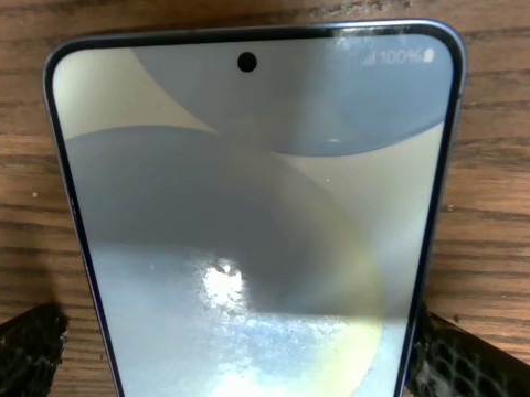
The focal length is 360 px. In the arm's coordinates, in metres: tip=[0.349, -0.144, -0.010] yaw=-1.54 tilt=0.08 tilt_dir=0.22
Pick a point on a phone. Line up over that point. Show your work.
Phone: at (253, 138)
Going straight down, the gripper lands at: (232, 326)
Error right in the picture ≈ 0.004 m
Error up in the picture ≈ 0.052 m
Picture right, in the arm's axes = (cos(yaw), sin(yaw)) = (cos(-1.54), sin(-1.54)) = (0.031, -1.000)
Picture up, in the arm's axes = (-sin(yaw), cos(yaw)) = (1.000, 0.031)
Move = error right × picture right + error up × picture up = 0.004 × (0.031, -1.000) + 0.052 × (1.000, 0.031) = (0.052, -0.002) m
Goal = tip + move = (0.349, -0.144) + (0.052, -0.002) = (0.401, -0.146) m
Length of the move = √(0.052² + (-0.002)²) = 0.052 m
Lined up already (within 0.02 m)? 0.052 ≥ 0.02, so no
